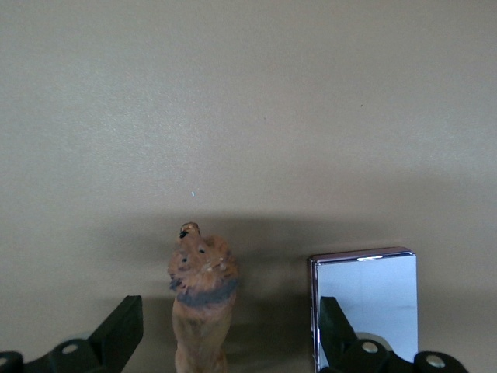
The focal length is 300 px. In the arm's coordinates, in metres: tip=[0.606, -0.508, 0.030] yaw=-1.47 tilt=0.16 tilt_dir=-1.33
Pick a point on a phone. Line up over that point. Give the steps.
Phone: at (371, 283)
Spot straight below the gripper: (232, 303)
Error right in the image ≈ 0.098 m
Error up in the image ≈ -0.007 m (measured parallel to the ground, though from here the point appears above the landing spot)
Image right, in the arm's axes = (cos(yaw), sin(yaw)) = (cos(-1.47), sin(-1.47)) = (0.101, -0.995)
Image up, in the arm's axes = (-sin(yaw), cos(yaw)) = (0.995, 0.101)
Move = error right × image right + error up × image up = 0.098 × (0.101, -0.995) + (-0.007) × (0.995, 0.101) = (0.003, -0.098) m
New position = tip + move = (0.606, -0.508) + (0.003, -0.098) = (0.609, -0.606) m
Length of the move = √(0.003² + (-0.098)²) = 0.098 m
Lined up already (within 0.02 m)? 0.098 ≥ 0.02, so no
